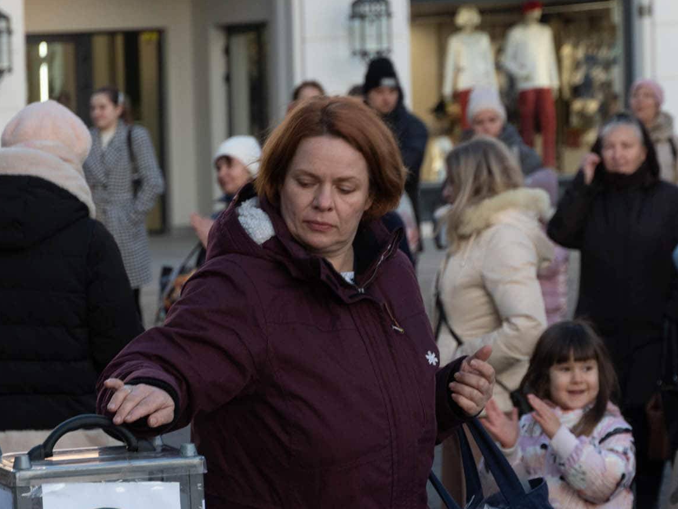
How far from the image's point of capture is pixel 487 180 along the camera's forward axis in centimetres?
1078

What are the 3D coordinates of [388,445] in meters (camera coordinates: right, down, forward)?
(0.09, 0.35, 5.09)

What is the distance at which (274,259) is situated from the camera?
509 cm

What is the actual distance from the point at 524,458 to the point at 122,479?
4050 mm

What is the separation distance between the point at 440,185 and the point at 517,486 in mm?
26242

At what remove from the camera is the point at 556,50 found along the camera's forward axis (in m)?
33.4

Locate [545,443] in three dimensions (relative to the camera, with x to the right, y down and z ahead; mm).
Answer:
(621, 568, 8425)

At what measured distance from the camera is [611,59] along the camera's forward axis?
33382 mm

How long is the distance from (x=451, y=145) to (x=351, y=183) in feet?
91.2

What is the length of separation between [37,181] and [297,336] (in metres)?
3.40

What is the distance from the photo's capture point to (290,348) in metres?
5.01

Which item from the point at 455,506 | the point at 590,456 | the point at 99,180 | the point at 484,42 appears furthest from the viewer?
the point at 484,42

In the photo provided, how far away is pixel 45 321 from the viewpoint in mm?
8284

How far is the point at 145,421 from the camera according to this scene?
4.66 m

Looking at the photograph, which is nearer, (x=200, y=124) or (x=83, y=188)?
(x=83, y=188)

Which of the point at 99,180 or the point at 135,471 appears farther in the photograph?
the point at 99,180

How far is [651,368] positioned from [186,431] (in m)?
4.29

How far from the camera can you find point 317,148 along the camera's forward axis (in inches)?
204

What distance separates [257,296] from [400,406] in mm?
342

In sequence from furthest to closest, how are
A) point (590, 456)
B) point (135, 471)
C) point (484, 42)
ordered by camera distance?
point (484, 42) > point (590, 456) > point (135, 471)

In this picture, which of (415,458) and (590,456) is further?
(590,456)

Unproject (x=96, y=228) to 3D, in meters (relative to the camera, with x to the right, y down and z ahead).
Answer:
(-0.72, -0.08, 8.43)

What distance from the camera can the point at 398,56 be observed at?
104ft
